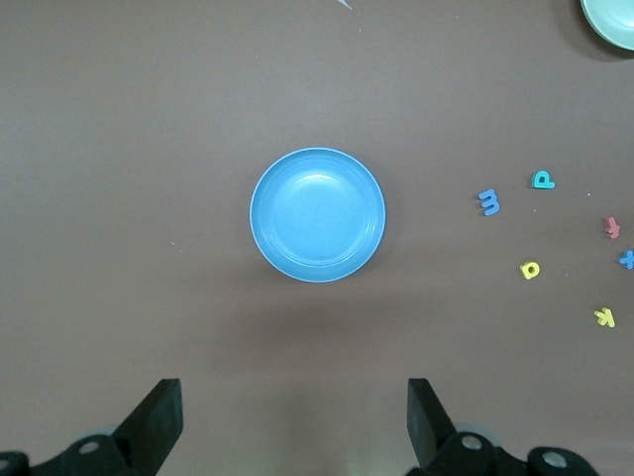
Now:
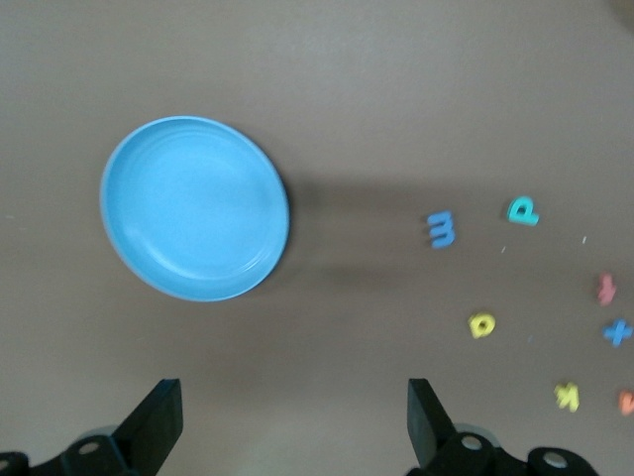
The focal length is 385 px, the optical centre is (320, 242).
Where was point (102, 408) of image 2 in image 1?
[244, 391]
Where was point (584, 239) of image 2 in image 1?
[589, 194]
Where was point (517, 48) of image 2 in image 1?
[518, 75]
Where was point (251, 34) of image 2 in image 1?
[344, 90]
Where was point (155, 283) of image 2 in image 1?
[290, 273]
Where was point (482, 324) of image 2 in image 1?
[530, 269]
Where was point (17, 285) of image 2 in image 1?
[177, 296]
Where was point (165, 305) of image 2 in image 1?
[293, 294]
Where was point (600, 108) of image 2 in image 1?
[579, 104]
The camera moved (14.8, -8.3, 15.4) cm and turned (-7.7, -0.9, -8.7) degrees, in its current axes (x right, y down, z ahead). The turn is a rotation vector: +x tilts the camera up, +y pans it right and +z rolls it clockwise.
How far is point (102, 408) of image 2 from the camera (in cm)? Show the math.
In image 1: (244, 391)
Lens distortion: small
Without the rotation = (244, 391) rotated by (7.7, 0.9, 8.7) degrees = (236, 322)
Parallax in x = 236 - 102 = 134 px
Pixels from centre = 236 - 320 = -84 px
Depth = (focal length * move right - pixels from centre * move ahead) / parallax = (385 * 14.8 - (-84) * 15.4) / 134 = (5698 - (-1293.6)) / 134 = 6991.6 / 134 = 52.2 cm
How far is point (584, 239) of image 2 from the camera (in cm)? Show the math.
In image 1: (589, 194)
Lens distortion: small
Without the rotation = (589, 194) rotated by (7.7, 0.9, 8.7) degrees = (612, 183)
Parallax in y = 183 - 239 = -56 px
Pixels from centre = 183 - 242 = -59 px
Depth = (focal length * move down - pixels from centre * move ahead) / parallax = (385 * (-8.3) - (-59) * 15.4) / (-56) = (-3195.5 - (-908.6)) / (-56) = -2286.9 / (-56) = 40.8 cm
